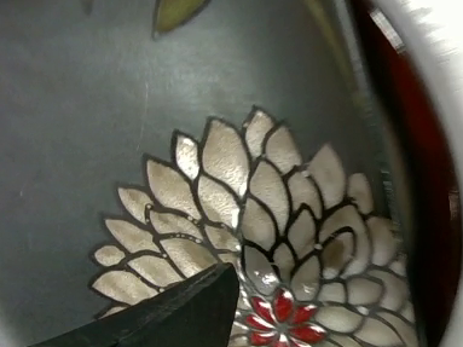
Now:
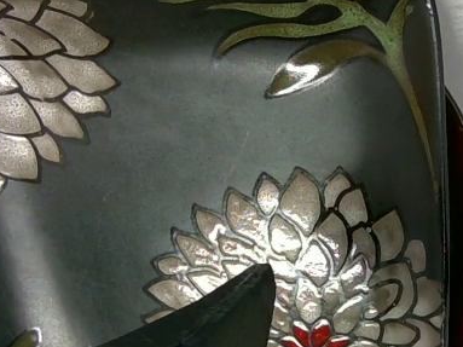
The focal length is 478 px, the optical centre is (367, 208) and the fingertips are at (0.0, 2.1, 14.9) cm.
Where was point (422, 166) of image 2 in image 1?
[336, 77]
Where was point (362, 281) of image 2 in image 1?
[311, 236]
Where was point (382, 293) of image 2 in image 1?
[336, 246]
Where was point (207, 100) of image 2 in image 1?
[93, 56]
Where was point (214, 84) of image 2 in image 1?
[94, 33]
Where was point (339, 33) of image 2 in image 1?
out of view
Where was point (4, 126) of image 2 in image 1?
out of view
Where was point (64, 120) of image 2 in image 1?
out of view
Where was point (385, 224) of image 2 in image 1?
[320, 163]
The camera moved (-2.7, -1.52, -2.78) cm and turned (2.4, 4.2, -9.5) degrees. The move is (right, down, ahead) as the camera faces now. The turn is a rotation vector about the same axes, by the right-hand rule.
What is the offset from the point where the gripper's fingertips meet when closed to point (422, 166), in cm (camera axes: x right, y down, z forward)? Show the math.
Same point in image 1: (336, 77)
Lens distortion: small
Without the rotation = (336, 77) rotated by (-2.4, -4.2, 9.5) degrees = (322, 91)
Disparity in x = 322 − 422 = -100 px
Pixels from centre = 322 − 367 = -45 px
Depth = (focal length × move right − pixels from centre × move ahead) / disparity = (478 × (-2.7) − (-45) × (-2.78)) / (-100) = (-1290.6 − 125.1) / (-100) = -1415.7 / (-100) = 14.2 cm
Right of the camera = (x − centre x) × depth / focal length = (422 − 367) × 14.2 / 478 = 1.6 cm
Down from the camera = (y − centre y) × depth / focal length = (166 − 208) × 14.2 / 478 = -1.2 cm
From the fingertips = (right, down, depth) − fingertips = (1.6, -1.2, 14.2) − (0.0, 2.1, 14.9) = (1.6, -3.3, -0.7) cm
Between the fingers? no
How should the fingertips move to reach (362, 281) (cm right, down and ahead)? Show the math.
Same point in image 1: (311, 236)
Lens distortion: small
Without the rotation = (311, 236) rotated by (-2.4, -4.2, 9.5) degrees = (269, 244)
Disparity in x = 269 − 362 = -93 px
Pixels from centre = 269 − 367 = -98 px
Depth = (focal length × move right − pixels from centre × move ahead) / disparity = (478 × (-2.7) − (-98) × (-2.78)) / (-93) = (-1290.6 − 272.44) / (-93) = -1563.04 / (-93) = 16.8 cm
Right of the camera = (x − centre x) × depth / focal length = (362 − 367) × 16.8 / 478 = -0.2 cm
Down from the camera = (y − centre y) × depth / focal length = (281 − 208) × 16.8 / 478 = 2.6 cm
From the fingertips = (right, down, depth) − fingertips = (-0.2, 2.6, 16.8) − (0.0, 2.1, 14.9) = (-0.2, 0.5, 1.9) cm
Between the fingers? maybe
